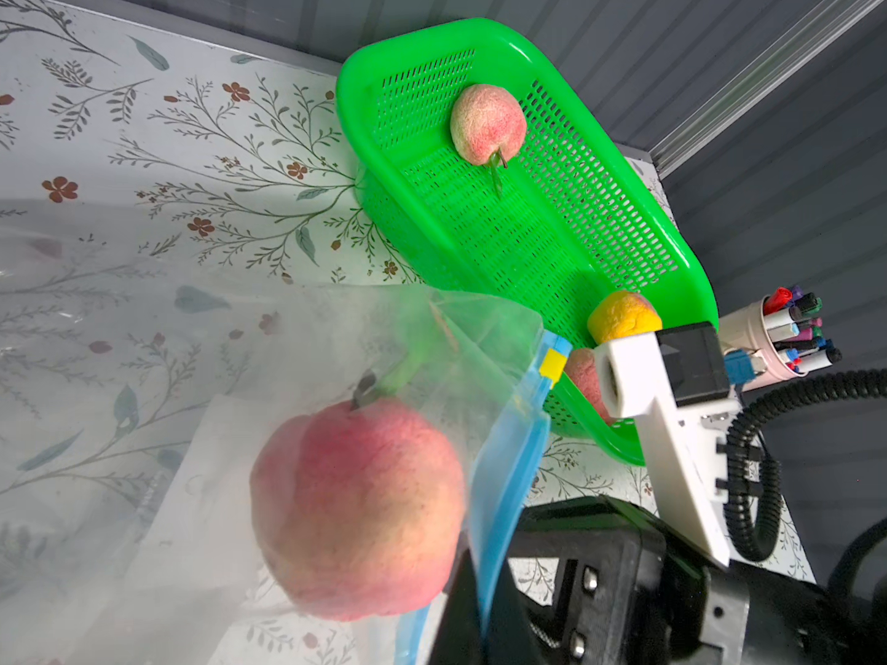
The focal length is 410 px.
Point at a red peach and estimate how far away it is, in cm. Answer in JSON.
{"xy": [490, 126], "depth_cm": 39.4}
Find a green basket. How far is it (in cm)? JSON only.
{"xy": [576, 236], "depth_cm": 48.8}
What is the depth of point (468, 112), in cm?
39.0
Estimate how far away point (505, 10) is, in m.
0.421
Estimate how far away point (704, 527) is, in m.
0.135
